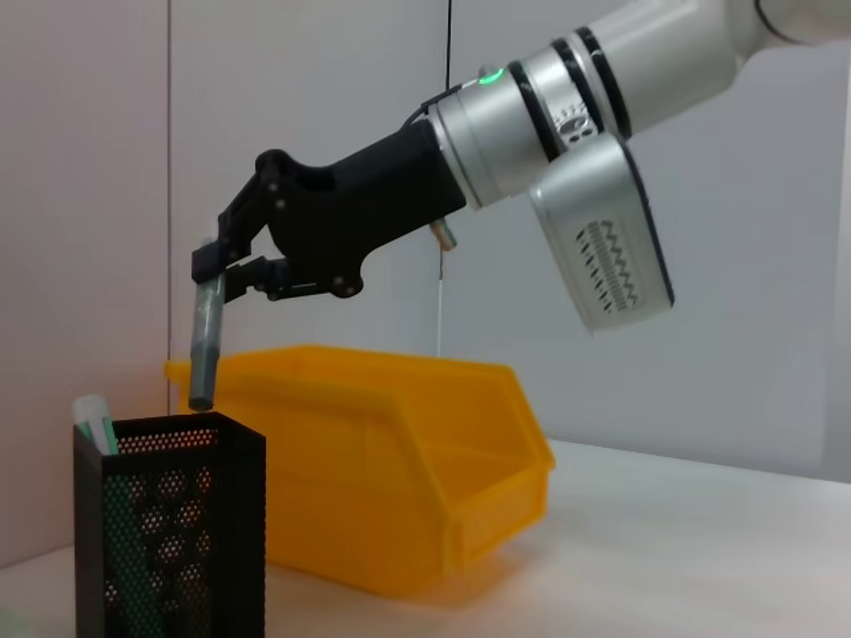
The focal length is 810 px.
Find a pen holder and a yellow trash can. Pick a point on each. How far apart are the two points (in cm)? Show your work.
Pen holder: pixel (166, 533), depth: about 34.5 cm
Yellow trash can: pixel (400, 453), depth: about 42.4 cm
Offset in the image plane: about 9.9 cm
Depth offset = 42.4 - 34.5 = 7.9 cm
Distance = sqrt(offset in the image plane^2 + depth offset^2) = sqrt(9.9^2 + 7.9^2) = 12.7 cm
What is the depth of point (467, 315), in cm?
90.4
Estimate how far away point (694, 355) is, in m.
0.791
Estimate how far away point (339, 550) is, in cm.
45.9
